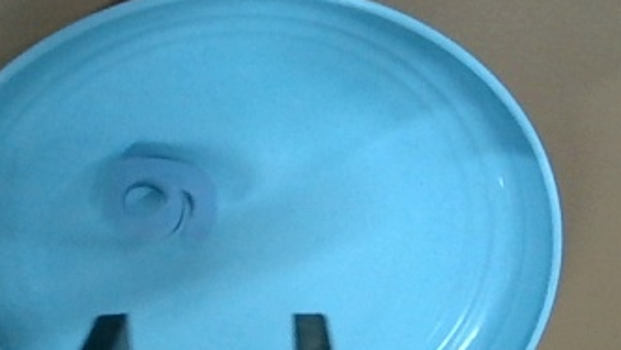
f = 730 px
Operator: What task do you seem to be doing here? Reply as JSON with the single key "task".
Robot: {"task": "picking up or placing a small curly purple-blue piece on a blue plate"}
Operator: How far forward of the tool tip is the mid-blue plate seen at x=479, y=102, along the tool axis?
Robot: 51 millimetres
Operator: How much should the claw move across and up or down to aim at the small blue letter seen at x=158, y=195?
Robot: left by 19 millimetres and up by 20 millimetres
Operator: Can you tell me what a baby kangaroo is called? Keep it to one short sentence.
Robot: A baby kangaroo is called a joey.
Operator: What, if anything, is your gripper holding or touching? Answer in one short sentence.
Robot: My gripper doesn't appear to be holding or touching anything.
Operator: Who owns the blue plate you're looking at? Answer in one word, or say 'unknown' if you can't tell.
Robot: Unknown
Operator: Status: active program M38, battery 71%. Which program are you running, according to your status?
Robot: Program M38
